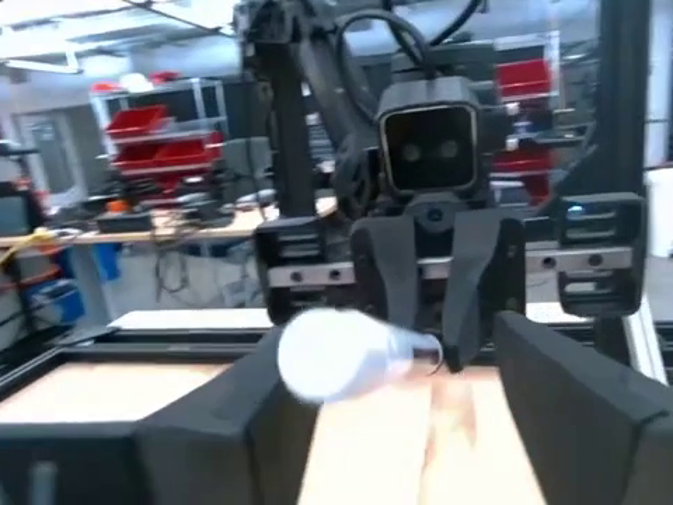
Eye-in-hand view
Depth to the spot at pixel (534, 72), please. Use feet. 11.1 feet
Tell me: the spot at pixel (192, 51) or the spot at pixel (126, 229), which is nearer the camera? The spot at pixel (126, 229)
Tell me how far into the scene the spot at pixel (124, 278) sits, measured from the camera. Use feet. 12.9 feet
